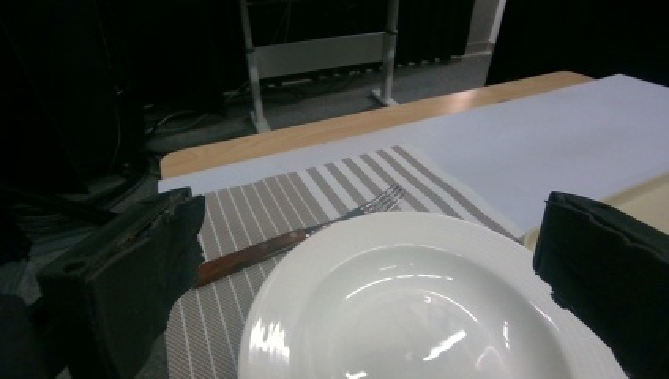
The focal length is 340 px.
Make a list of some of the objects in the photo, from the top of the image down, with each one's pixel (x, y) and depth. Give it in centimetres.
beige tray: [649, 202]; 33.7 cm
fork with wooden handle: [224, 266]; 26.8 cm
white plate: [401, 294]; 24.6 cm
striped placemat: [204, 333]; 23.4 cm

